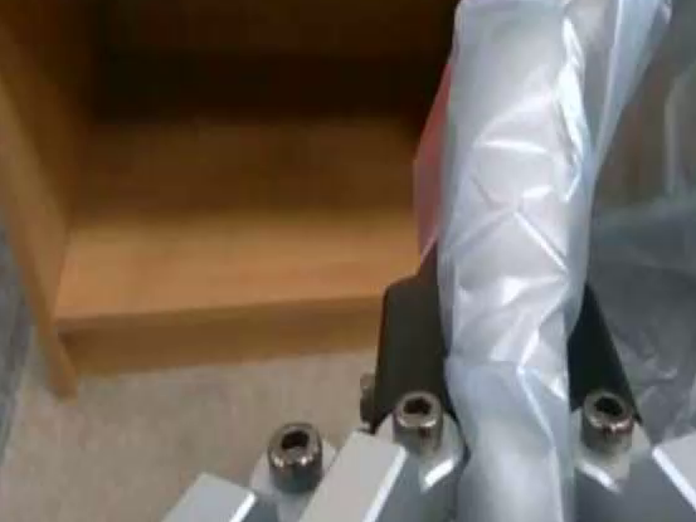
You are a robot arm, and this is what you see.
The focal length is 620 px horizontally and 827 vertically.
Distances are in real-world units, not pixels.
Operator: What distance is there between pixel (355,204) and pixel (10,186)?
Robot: About 27.2 centimeters, straight-line.
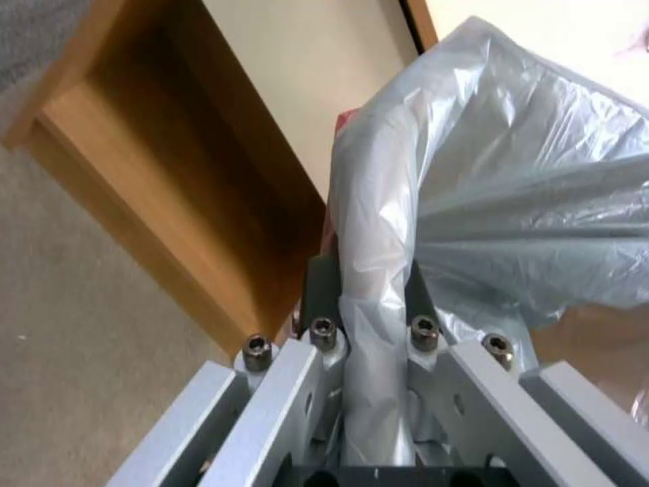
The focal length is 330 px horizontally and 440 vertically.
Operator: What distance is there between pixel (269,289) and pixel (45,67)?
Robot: About 39.7 centimeters, straight-line.
